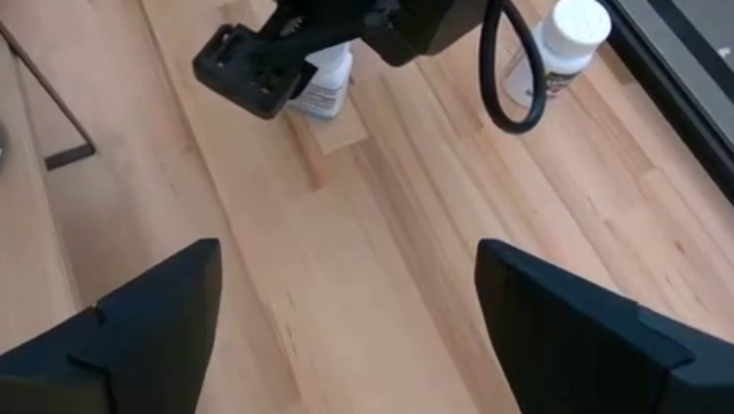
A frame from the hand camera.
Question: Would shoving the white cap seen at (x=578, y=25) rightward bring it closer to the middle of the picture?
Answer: no

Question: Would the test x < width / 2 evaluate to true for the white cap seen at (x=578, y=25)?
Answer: no

